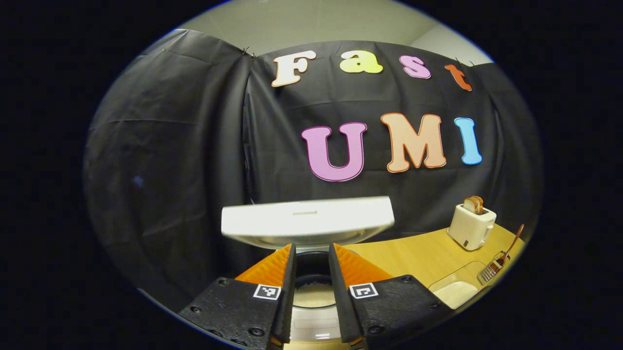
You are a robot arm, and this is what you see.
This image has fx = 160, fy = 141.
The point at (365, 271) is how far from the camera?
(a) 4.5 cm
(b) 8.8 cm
b
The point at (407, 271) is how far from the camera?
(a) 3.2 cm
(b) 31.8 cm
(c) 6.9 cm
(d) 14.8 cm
b
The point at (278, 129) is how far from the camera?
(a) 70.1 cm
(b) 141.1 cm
a
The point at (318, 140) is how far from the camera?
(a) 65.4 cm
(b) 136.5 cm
a
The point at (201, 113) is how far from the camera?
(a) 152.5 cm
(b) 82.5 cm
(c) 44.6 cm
c
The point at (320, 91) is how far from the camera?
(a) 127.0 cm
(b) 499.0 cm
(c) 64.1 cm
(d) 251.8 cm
c
